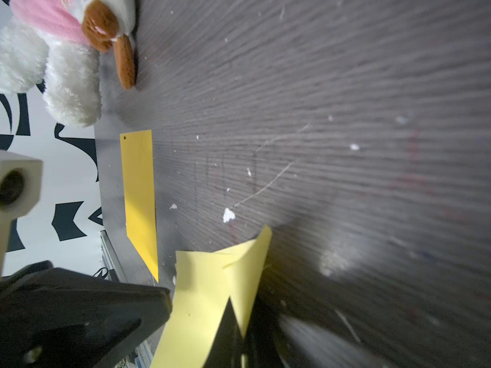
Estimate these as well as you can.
[request] Determine the left-right offset of the darker yellow card located at (140, 190) from the fingertips.
[A] left 4.9 in
[B] right 4.9 in
[reply] A
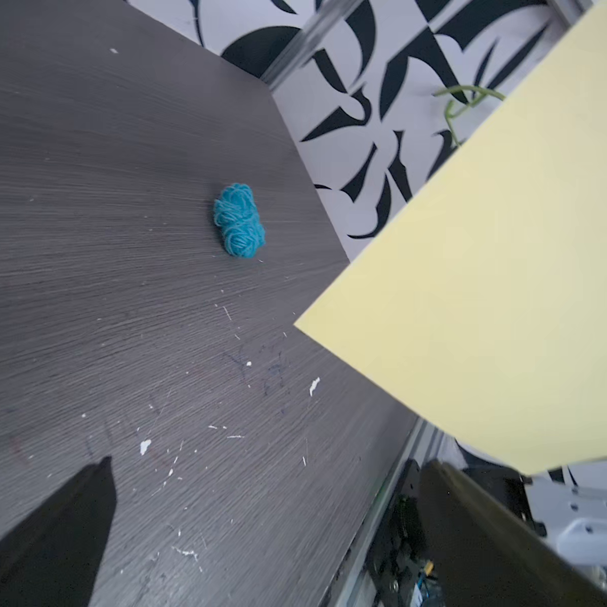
[request] Determine the left-right offset of the teal yarn ball from the fingertips.
[A] left 1.0 in
[B] right 1.0 in
[reply] A
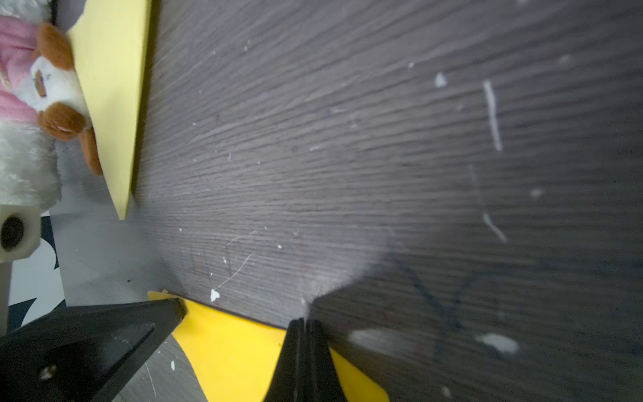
[request] Determine the left-right offset of the plush located at (59, 94) from the fingertips.
[A] left 8.2 in
[B] right 8.2 in
[reply] A
